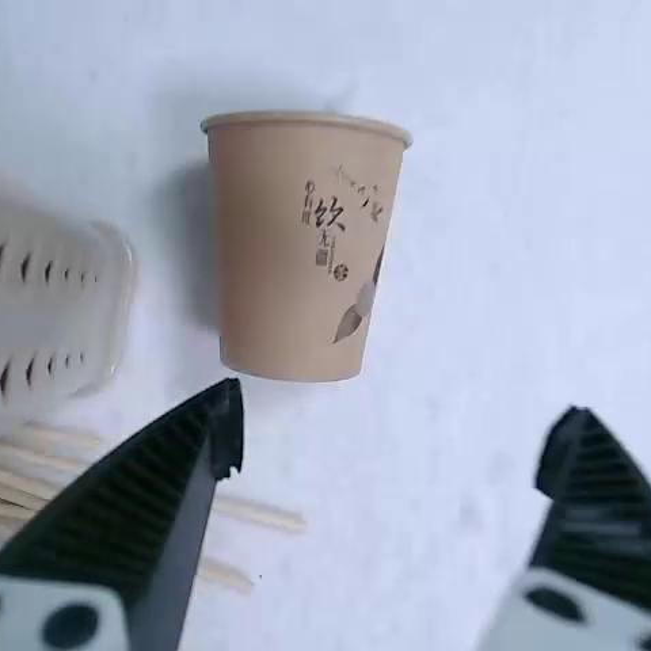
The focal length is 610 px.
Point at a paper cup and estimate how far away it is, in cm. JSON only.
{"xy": [307, 243], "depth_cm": 19.5}
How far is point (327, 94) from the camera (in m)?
0.254
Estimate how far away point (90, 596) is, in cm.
7.4
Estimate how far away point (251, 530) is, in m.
0.257
